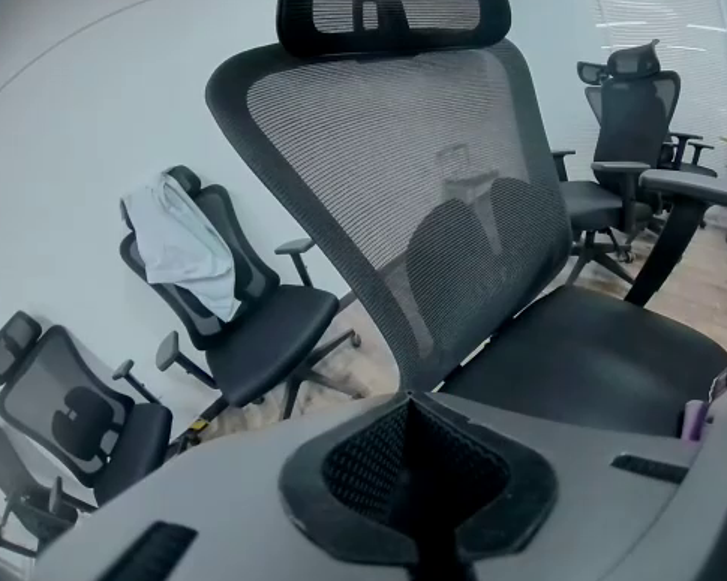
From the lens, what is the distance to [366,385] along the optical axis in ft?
3.215

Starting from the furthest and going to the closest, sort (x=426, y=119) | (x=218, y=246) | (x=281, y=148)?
(x=218, y=246) → (x=426, y=119) → (x=281, y=148)

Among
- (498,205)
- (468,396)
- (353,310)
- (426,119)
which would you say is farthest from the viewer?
(353,310)

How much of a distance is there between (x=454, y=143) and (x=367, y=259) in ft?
0.669

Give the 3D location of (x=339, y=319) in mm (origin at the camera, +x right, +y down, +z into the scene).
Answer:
(-149, 180, 1410)

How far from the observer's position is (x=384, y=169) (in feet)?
0.794

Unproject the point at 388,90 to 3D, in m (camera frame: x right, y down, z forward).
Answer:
(0.021, -0.251, 0.226)

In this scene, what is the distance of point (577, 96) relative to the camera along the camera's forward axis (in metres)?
0.898

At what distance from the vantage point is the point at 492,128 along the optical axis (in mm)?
263

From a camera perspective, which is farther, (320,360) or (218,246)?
(320,360)

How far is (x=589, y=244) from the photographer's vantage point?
0.759 meters

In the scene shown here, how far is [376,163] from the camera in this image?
0.239 meters

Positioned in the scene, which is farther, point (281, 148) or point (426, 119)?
point (426, 119)

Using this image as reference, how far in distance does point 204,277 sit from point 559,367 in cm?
112.4

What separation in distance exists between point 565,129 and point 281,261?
229.2cm

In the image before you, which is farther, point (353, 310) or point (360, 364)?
point (353, 310)

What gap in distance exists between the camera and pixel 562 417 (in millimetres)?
236

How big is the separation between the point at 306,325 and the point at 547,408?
0.695 meters

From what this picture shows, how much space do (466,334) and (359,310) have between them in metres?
1.112

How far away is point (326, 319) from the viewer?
0.784 meters

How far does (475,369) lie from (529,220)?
0.295m

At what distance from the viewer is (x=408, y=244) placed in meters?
0.261

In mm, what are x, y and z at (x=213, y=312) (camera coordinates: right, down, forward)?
(-620, 91, 883)
